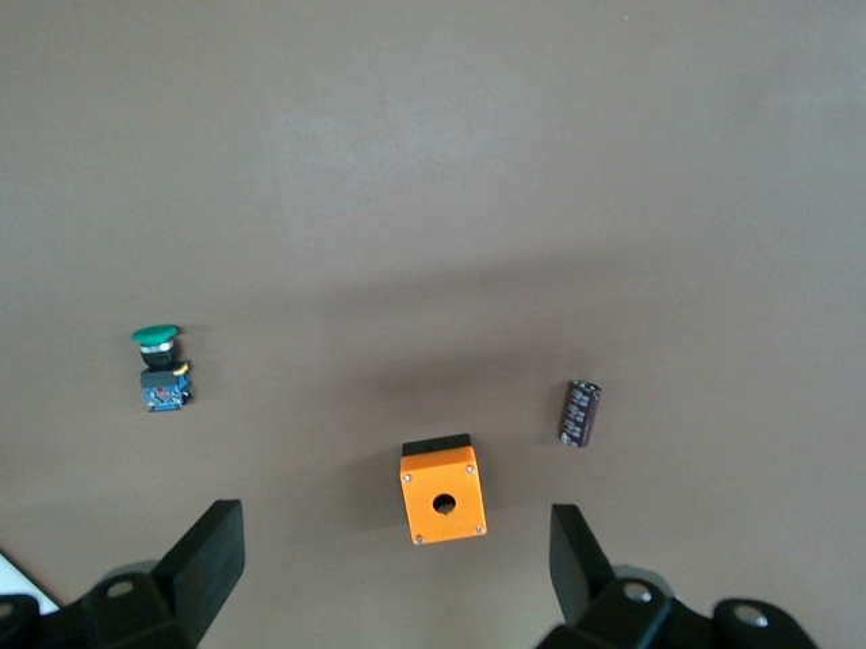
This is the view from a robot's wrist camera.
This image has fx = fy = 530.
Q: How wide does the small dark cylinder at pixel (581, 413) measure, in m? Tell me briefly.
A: Approximately 0.033m.
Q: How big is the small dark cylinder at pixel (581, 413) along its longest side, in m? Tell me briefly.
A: Best guess, 0.068m.
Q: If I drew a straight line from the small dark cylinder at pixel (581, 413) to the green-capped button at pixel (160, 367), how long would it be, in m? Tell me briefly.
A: It's about 0.406m.
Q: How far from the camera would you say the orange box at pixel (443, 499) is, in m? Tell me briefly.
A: Around 0.505m.
